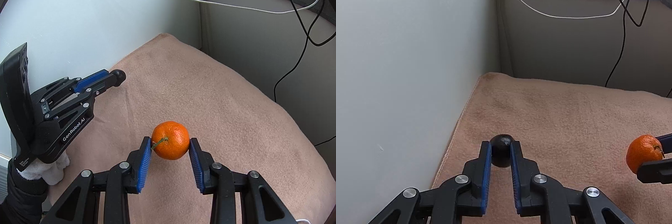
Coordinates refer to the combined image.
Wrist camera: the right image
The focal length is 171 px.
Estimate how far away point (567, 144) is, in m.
0.165
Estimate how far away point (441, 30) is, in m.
0.132
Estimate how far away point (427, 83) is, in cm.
12.4
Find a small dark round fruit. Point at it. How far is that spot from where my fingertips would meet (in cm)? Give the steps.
Where the fingertips would meet: at (500, 147), depth ≈ 13.1 cm
Small dark round fruit: at (501, 150), depth ≈ 11.9 cm
Forward = object depth - fingertip depth = 11.9 - 13.1 = -1.2 cm
Right of the fingertips ≈ 0.1 cm
Down from the fingertips ≈ 0.0 cm
Distance = √(forward² + right² + down²) = √((-1.2)² + 0.1² + 0.0²) = 1.2 cm
